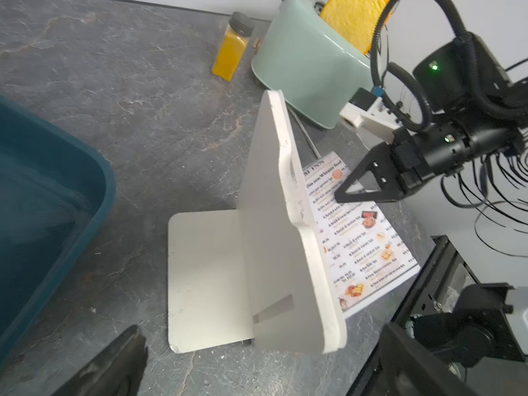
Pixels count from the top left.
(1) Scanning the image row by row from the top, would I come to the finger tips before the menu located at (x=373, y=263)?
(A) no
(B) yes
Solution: (A)
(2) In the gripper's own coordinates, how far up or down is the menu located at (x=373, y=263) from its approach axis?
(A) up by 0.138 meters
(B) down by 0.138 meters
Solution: (B)
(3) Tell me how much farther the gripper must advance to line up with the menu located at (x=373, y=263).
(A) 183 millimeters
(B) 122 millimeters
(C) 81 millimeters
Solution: (A)
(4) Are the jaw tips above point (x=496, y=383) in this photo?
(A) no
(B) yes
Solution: (B)
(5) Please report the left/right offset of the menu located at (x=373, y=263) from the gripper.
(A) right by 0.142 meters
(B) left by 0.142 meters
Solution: (A)
